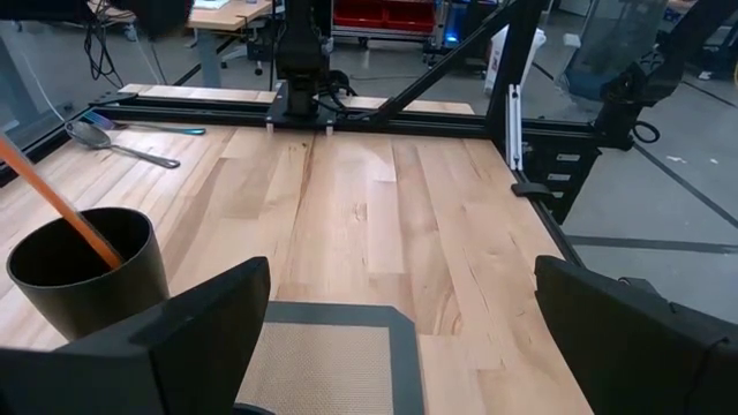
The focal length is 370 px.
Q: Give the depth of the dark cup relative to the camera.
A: About 217 millimetres.
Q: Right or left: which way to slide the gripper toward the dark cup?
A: Left.
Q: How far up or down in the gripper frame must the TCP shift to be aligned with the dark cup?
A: Down: 65 millimetres.
